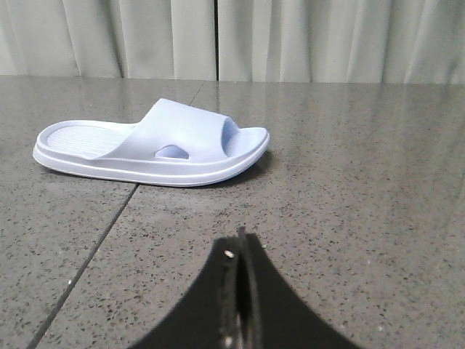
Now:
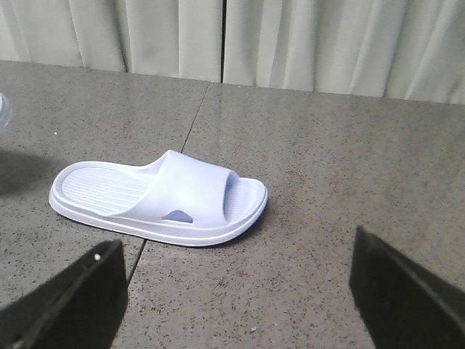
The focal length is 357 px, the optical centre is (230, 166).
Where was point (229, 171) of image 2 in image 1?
[227, 118]
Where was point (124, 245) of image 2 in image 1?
[114, 189]
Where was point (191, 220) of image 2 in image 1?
[187, 156]
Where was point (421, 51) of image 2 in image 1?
[413, 33]
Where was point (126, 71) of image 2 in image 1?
[122, 77]
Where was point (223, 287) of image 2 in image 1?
[226, 216]
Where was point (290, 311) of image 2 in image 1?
[305, 231]
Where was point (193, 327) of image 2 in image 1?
[192, 248]
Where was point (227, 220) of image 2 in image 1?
[227, 155]
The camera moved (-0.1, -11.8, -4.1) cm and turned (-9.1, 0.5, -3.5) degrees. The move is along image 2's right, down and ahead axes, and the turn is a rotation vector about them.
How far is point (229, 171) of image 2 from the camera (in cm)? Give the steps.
In image 1: (227, 118)
Lens distortion: small
Corrected for the turn = (227, 118) rotated by (9.1, -0.5, 3.5) degrees = (229, 58)
Disparity in y = 58 - 171 = -113 px
Pixels from centre = 58 - 166 = -108 px
Depth = (focal length * move down - pixels from centre * move ahead) / disparity = (357 * (-11.8) - (-108) * (-4.1)) / (-113) = (-4212.6 - 442.8) / (-113) = -4655.4 / (-113) = 41.2 cm
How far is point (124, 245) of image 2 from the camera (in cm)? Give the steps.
In image 1: (114, 189)
Lens distortion: small
Corrected for the turn = (114, 189) rotated by (9.1, -0.5, 3.5) degrees = (111, 125)
Disparity in y = 125 - 245 = -120 px
Pixels from centre = 125 - 166 = -41 px
Depth = (focal length * move down - pixels from centre * move ahead) / disparity = (357 * (-11.8) - (-41) * (-4.1)) / (-120) = (-4212.6 - 168.1) / (-120) = -4380.7 / (-120) = 36.5 cm
